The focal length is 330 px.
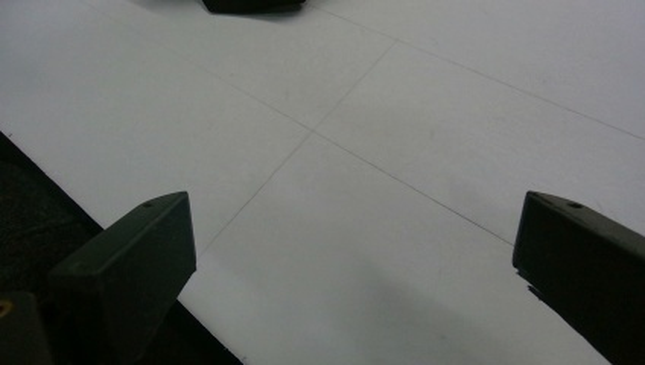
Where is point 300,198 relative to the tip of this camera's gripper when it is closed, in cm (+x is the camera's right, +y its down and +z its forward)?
(-2.0, -0.1, 5.8)

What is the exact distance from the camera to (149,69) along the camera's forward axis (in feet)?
0.737

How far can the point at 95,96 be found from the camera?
0.216 metres

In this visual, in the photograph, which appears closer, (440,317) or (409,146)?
(440,317)

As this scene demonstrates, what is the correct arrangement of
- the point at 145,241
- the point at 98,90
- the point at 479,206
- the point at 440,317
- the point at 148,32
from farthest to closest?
the point at 148,32 > the point at 98,90 > the point at 479,206 > the point at 440,317 > the point at 145,241

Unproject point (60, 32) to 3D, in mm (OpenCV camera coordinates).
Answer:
(-200, -116, 251)

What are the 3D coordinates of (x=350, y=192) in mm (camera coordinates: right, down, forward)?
(15, 5, 170)

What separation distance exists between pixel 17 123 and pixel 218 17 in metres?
0.150

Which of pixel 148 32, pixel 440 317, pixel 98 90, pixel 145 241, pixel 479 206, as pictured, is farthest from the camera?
pixel 148 32

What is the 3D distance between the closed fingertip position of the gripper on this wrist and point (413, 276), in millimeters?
58

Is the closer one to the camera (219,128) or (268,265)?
(268,265)

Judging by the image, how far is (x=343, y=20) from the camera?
23.5 cm

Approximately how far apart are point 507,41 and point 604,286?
19.7 centimetres

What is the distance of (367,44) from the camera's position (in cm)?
22.1

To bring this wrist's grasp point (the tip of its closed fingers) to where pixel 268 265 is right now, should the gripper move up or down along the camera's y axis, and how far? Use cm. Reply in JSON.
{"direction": "down", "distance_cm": 3.0}

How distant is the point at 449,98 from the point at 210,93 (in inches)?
5.79

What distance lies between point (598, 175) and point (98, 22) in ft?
1.141

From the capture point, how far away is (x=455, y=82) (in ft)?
0.659

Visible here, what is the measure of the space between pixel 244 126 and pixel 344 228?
0.086 metres

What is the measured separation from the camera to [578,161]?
16.9 cm

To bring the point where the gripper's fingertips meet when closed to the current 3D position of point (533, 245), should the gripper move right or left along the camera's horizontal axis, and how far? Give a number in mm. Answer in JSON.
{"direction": "right", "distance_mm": 45}

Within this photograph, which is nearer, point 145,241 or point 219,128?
point 145,241

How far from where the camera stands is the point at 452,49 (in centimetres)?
21.5

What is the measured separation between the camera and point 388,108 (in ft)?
0.637

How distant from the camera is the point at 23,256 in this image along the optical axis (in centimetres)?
16.2

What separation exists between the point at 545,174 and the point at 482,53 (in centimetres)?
9.1

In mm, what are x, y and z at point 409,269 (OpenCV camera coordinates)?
(40, 39, 149)
